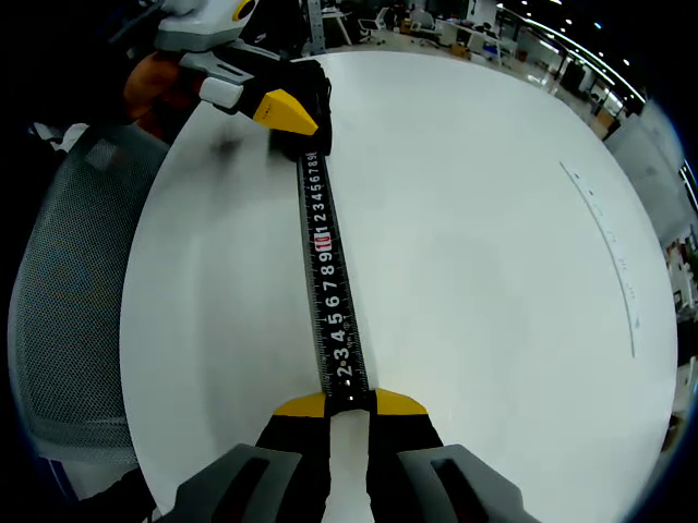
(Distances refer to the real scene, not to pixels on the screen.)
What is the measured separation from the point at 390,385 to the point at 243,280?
0.120 meters

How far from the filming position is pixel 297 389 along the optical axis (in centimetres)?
12.6

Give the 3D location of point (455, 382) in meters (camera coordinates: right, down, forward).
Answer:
(0.065, 0.067, 0.125)

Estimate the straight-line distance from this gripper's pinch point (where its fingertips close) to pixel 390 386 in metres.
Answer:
0.019

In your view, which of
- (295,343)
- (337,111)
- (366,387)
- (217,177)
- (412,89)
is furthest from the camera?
(412,89)

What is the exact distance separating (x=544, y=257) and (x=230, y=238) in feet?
0.883

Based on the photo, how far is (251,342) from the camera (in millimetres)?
137

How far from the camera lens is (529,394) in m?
0.117

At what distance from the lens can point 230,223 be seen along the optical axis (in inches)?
6.63

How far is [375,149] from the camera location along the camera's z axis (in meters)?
0.191

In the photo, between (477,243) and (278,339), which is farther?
(477,243)

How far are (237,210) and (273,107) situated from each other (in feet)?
0.299

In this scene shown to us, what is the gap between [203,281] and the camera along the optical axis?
0.497 feet

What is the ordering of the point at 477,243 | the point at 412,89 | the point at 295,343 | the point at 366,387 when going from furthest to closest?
the point at 412,89
the point at 477,243
the point at 295,343
the point at 366,387

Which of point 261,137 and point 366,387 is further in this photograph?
point 261,137

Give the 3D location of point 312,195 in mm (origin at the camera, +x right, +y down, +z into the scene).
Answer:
(-28, -57, 152)

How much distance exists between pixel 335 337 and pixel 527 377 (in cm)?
14.4

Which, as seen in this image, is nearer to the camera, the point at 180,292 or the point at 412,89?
the point at 180,292

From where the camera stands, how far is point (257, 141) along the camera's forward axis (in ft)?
0.676

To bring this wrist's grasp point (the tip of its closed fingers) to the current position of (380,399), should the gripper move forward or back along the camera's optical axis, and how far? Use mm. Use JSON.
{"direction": "back", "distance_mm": 31}

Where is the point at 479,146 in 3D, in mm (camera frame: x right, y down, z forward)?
(142, -147, 199)

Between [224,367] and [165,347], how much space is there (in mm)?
63

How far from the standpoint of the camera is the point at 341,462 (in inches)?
4.31

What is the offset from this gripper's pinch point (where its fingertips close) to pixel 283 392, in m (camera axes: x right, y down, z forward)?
(-0.047, 0.009, 0.000)

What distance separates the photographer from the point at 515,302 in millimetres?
141

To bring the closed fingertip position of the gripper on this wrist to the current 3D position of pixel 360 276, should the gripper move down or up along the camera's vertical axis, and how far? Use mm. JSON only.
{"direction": "up", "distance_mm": 63}

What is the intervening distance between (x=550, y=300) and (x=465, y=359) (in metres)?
0.100
